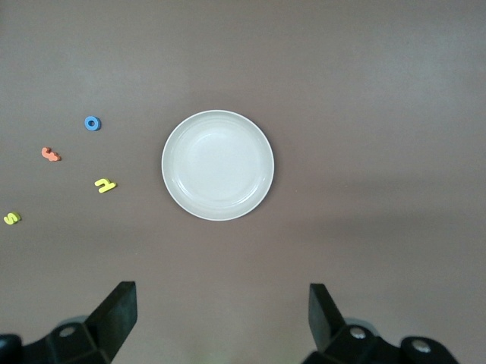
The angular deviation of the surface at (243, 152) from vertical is 87 degrees.
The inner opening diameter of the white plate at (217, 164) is 0.187 m.
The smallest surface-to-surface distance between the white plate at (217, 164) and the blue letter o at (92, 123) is 0.124 m.
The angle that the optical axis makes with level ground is 78 degrees.
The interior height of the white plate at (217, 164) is 0.019 m.
